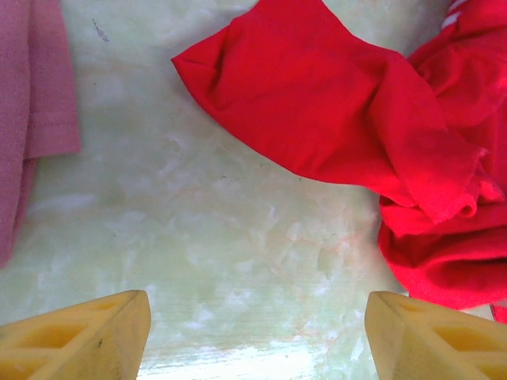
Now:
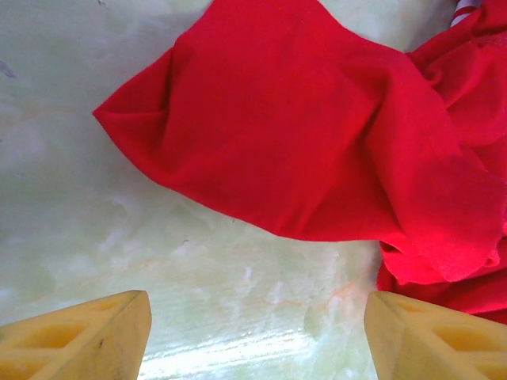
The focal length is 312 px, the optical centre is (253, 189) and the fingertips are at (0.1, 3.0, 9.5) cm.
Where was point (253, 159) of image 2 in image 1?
[280, 109]
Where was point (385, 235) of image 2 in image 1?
[383, 177]
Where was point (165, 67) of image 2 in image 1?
[222, 38]
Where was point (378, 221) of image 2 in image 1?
[377, 169]
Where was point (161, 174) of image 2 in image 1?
[213, 110]
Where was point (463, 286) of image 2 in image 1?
[452, 239]
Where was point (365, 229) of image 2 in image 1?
[366, 175]
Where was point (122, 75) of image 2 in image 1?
[180, 46]
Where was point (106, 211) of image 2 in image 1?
[165, 145]
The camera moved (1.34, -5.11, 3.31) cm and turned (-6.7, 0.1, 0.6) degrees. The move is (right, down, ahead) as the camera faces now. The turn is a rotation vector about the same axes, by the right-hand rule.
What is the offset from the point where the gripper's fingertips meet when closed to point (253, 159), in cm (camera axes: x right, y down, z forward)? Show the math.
Match in image 1: (280, 109)
Lens distortion: small
Corrected for the turn = (280, 109) rotated by (6.7, -0.1, -0.6) degrees = (279, 68)
Parallax in y = 68 - 159 = -91 px
Pixels from centre = 68 - 189 = -121 px
Depth = (focal length * move down - pixels from centre * move ahead) / parallax = (312 * (-5.11) - (-121) * 3.31) / (-91) = (-1594.32 - (-400.51)) / (-91) = -1193.81 / (-91) = 13.1 cm
Right of the camera = (x - centre x) * depth / focal length = (253 - 253) * 13.1 / 312 = 0.0 cm
Down from the camera = (y - centre y) * depth / focal length = (159 - 189) * 13.1 / 312 = -1.3 cm
From the fingertips = (right, down, depth) - fingertips = (0.0, -1.3, 13.1) - (0.1, 3.0, 9.5) = (-0.1, -4.3, 3.6) cm
Between the fingers? no
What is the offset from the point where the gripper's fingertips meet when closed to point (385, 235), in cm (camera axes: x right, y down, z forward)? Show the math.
Match in image 1: (383, 177)
Lens distortion: small
Corrected for the turn = (383, 177) rotated by (6.7, -0.1, -0.6) degrees = (384, 139)
Parallax in y = 139 - 235 = -96 px
Pixels from centre = 139 - 189 = -50 px
Depth = (focal length * move down - pixels from centre * move ahead) / parallax = (312 * (-5.11) - (-50) * 3.31) / (-96) = (-1594.32 - (-165.5)) / (-96) = -1428.82 / (-96) = 14.9 cm
Right of the camera = (x - centre x) * depth / focal length = (385 - 253) * 14.9 / 312 = 6.3 cm
Down from the camera = (y - centre y) * depth / focal length = (235 - 189) * 14.9 / 312 = 2.2 cm
From the fingertips = (right, down, depth) - fingertips = (6.3, 2.2, 14.9) - (0.1, 3.0, 9.5) = (6.2, -0.8, 5.4) cm
Between the fingers? no
